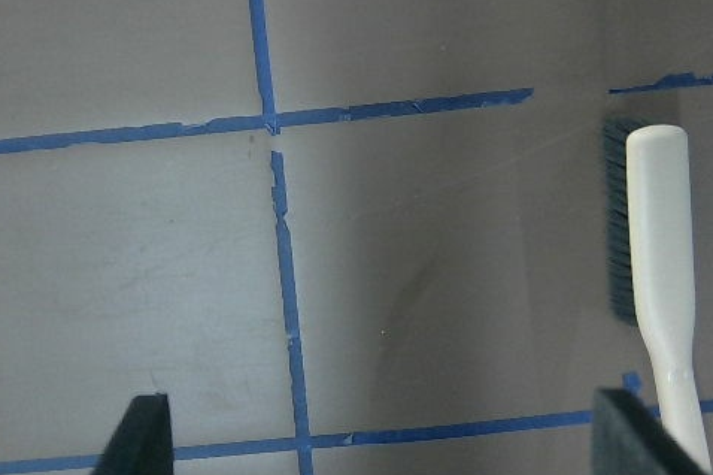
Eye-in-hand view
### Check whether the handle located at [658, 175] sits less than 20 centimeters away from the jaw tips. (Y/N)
N

